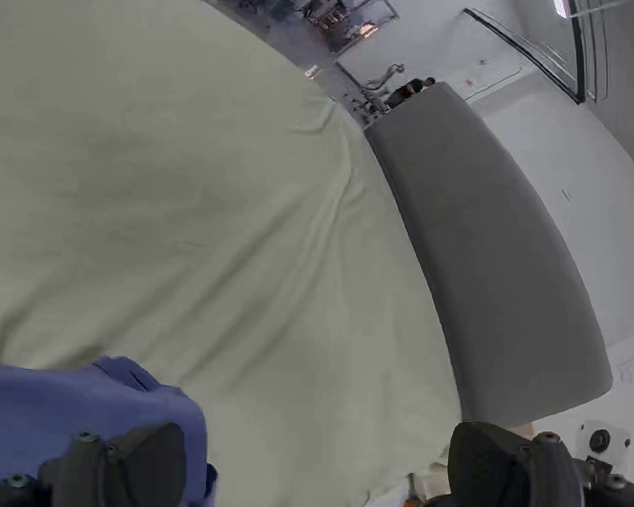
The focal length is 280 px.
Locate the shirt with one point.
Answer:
(18,428)

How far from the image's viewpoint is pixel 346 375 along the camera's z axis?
0.40 meters

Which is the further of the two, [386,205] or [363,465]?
[386,205]

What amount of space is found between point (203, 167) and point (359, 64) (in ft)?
25.18

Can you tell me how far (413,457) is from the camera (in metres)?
0.42

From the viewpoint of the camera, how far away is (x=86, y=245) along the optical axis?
210mm

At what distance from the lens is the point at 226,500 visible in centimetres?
18.5

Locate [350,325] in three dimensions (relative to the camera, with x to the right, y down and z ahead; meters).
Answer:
(0.058, 0.121, 0.465)

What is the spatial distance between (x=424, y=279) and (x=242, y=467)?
2.739 feet

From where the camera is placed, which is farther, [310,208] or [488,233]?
[488,233]

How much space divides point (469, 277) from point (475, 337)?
20.1cm

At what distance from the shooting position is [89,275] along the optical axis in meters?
0.20

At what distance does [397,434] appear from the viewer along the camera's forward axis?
41.2cm

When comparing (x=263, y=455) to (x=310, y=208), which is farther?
(x=310, y=208)

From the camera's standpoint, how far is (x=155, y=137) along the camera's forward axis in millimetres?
333

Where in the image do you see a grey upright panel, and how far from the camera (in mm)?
[497, 247], 812 mm

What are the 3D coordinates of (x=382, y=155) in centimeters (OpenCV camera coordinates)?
(30.7, -47.0, 127.6)

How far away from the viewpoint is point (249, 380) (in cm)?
27.6

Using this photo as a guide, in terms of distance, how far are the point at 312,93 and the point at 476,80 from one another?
7.86 meters
